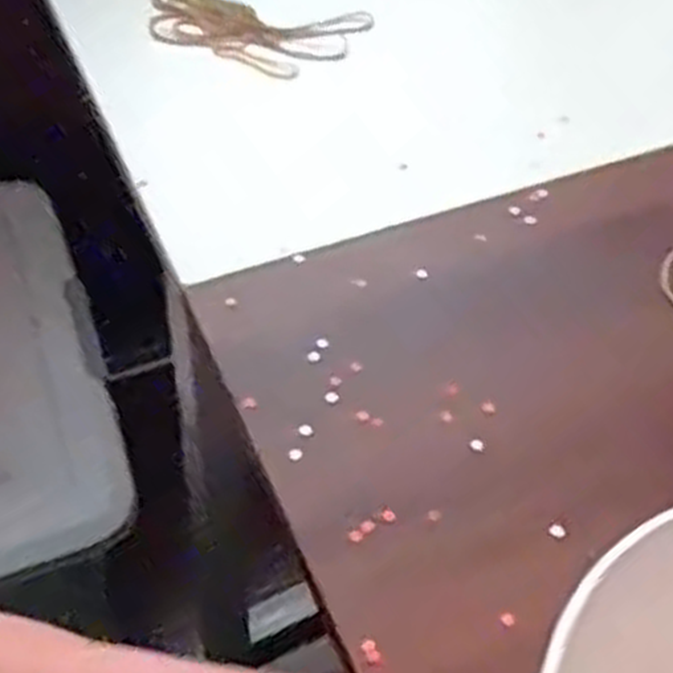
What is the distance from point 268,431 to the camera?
46.9 centimetres

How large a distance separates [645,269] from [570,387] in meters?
0.09

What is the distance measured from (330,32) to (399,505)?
0.33 metres

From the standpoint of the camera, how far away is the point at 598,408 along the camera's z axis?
1.586ft

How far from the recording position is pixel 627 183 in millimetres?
589

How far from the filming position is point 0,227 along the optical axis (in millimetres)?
1091

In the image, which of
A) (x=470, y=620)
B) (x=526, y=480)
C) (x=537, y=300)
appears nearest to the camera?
(x=470, y=620)

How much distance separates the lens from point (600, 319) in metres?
0.52

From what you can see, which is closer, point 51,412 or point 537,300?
point 537,300

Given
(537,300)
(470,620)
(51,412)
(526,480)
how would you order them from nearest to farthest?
1. (470,620)
2. (526,480)
3. (537,300)
4. (51,412)

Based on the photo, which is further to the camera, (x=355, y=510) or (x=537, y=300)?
(x=537, y=300)

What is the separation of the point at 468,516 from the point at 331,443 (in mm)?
68

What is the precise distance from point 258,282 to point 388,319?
0.07m

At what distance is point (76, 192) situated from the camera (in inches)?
42.92

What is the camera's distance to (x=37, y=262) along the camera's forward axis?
113.2cm

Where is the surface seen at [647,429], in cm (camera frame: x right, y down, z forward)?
(14.1, 4.2, 47.4)

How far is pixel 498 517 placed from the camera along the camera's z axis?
1.498 feet

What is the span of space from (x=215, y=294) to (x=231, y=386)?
52 mm

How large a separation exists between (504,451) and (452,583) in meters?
0.07

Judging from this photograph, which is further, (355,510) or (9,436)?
(9,436)

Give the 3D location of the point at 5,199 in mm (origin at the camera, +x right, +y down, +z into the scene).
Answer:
(-331, -139, 1073)

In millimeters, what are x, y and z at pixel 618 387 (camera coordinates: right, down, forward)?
(133, 24, 492)

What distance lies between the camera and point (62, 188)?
108.2cm
